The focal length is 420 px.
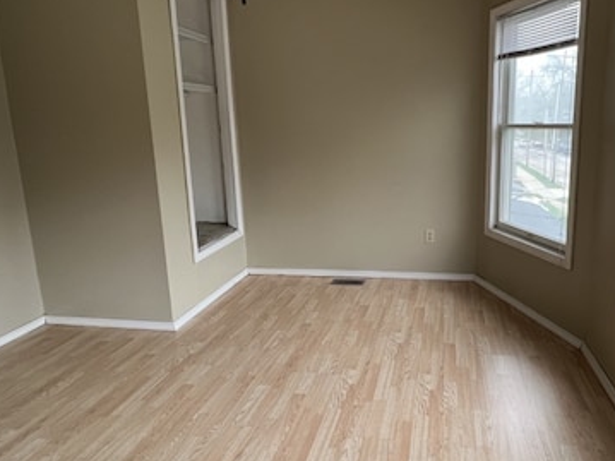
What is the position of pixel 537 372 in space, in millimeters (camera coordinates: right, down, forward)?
(1282, 785, 2182)

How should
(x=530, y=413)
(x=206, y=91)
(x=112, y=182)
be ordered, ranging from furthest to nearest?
(x=206, y=91), (x=112, y=182), (x=530, y=413)

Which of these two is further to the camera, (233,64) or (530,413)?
(233,64)

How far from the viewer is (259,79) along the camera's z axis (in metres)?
3.65

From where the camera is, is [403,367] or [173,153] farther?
[173,153]

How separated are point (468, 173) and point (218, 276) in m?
2.21

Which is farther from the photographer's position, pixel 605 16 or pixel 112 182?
pixel 112 182

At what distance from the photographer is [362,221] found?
12.1 ft

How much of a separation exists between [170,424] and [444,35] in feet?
10.2

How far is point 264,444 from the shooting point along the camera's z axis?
196 cm

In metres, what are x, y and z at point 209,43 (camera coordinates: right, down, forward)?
(-0.75, -1.56, 3.63)

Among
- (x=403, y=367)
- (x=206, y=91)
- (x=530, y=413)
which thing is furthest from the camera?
(x=206, y=91)

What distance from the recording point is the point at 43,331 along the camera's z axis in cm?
335

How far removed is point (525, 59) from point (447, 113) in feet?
2.42

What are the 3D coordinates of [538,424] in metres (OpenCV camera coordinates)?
(1.07, 0.88, 1.82)

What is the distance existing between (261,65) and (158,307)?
6.72ft

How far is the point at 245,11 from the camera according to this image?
139 inches

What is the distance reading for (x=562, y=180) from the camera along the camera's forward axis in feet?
7.92

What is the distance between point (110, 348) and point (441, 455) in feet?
7.09

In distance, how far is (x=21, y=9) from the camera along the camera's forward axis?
9.52 ft

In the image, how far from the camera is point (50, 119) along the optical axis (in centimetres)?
303

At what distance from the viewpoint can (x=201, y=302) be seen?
345 cm

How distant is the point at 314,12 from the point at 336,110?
2.60 ft
